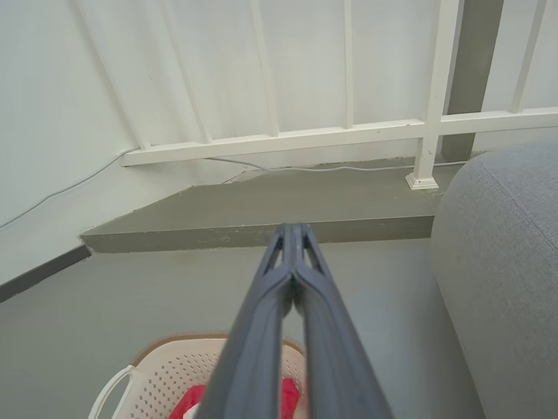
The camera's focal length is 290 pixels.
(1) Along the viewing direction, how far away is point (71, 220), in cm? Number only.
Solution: 79.7
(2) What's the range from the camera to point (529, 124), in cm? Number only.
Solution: 63.0
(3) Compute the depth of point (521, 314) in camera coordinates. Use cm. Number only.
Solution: 25.5
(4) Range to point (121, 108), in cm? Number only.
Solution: 75.8
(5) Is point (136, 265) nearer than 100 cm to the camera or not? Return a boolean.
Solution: True
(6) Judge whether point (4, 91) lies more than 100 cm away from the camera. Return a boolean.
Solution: False
